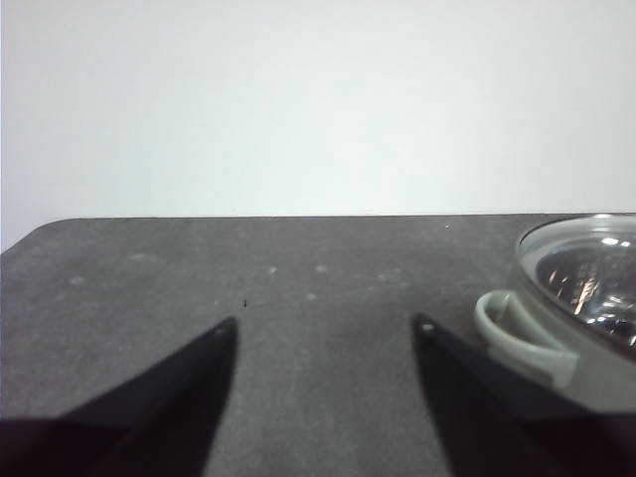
- If I nudge the lid at (579,260) horizontally to decrease its separation from the gripper, does it move left or right?
- Left.
- If you push the lid at (579,260) sideways from its right side, as seen from the camera, does it move toward the gripper or away from the gripper?
- Toward the gripper.
